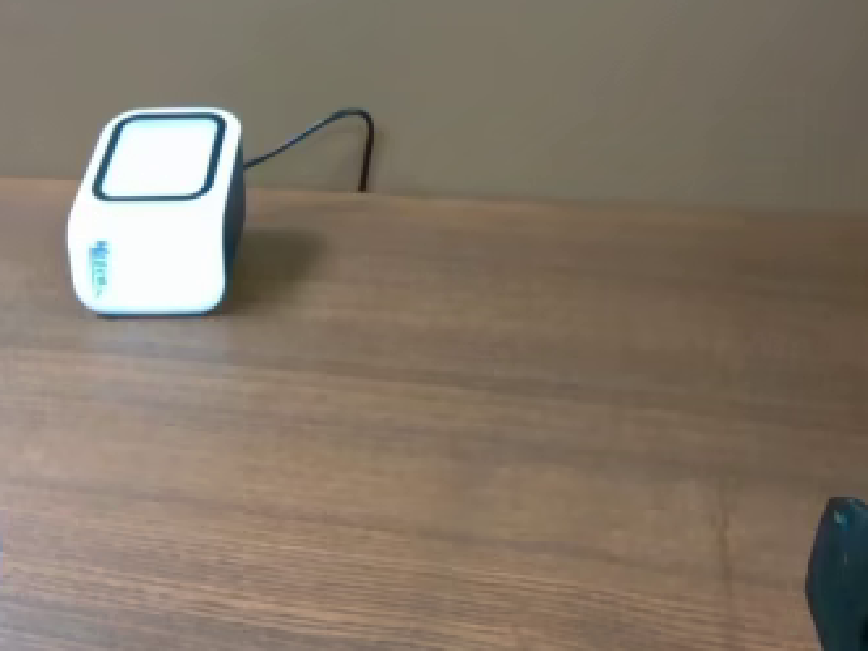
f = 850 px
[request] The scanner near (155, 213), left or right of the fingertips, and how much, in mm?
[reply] Something like 142 mm left.
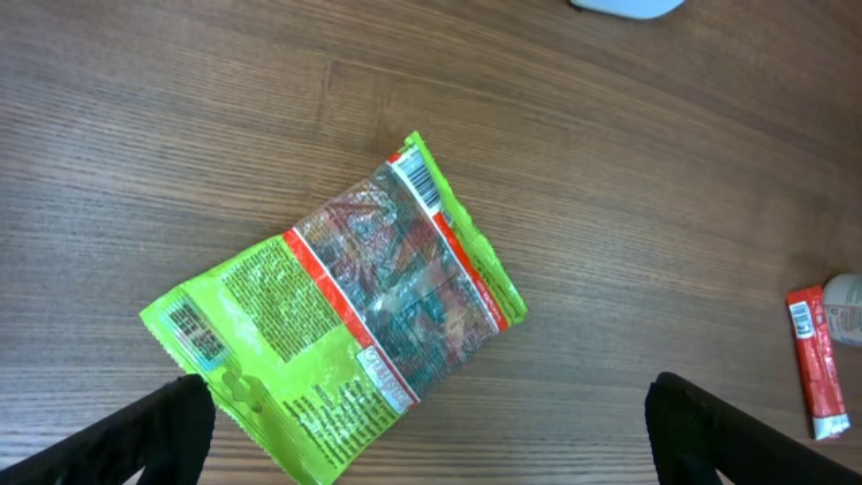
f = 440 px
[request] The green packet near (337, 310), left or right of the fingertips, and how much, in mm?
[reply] Something like 53 mm left.
